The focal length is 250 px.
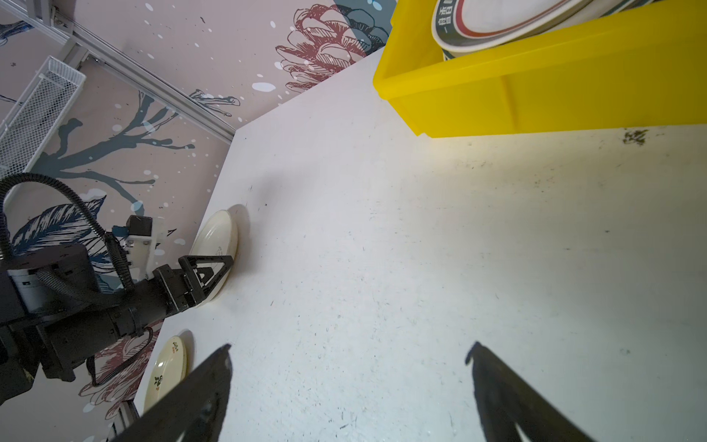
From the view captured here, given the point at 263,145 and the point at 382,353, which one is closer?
the point at 382,353

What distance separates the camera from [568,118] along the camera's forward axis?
0.632ft

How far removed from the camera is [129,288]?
328 millimetres

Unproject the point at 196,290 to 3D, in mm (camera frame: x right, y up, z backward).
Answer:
(-221, -96, -351)

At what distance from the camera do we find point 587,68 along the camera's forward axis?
0.147 meters

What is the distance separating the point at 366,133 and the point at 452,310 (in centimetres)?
25.6

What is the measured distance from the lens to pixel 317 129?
1.527ft

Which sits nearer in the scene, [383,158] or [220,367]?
[220,367]

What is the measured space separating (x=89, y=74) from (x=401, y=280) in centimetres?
83.9

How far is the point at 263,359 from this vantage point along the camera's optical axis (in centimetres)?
34.8

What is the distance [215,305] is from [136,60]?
608 millimetres

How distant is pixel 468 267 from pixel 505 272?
0.094ft

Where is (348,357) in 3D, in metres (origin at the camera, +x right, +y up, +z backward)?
(-0.004, -0.140, -0.265)

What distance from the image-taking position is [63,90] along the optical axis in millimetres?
498

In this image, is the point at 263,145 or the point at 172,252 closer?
the point at 263,145

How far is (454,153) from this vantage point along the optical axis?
0.878ft

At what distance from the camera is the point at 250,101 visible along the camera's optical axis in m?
0.663
